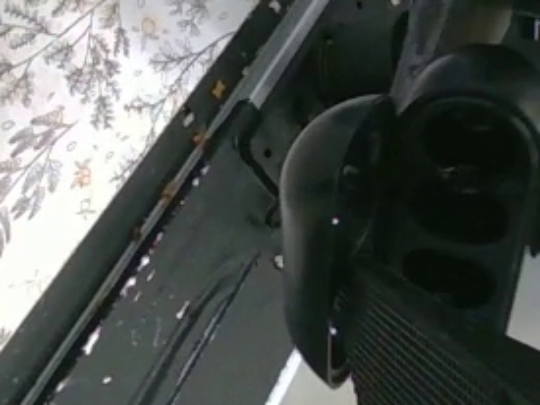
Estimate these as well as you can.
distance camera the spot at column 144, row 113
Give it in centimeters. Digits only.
45.3
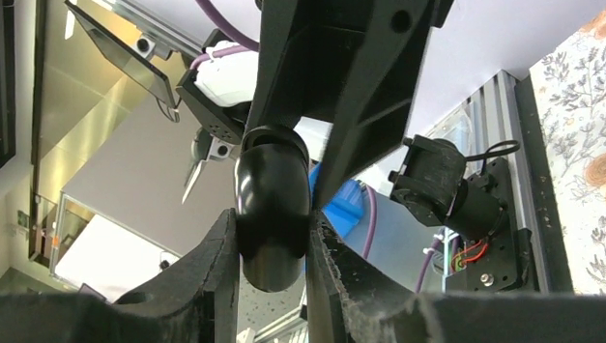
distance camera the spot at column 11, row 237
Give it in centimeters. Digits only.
440.9
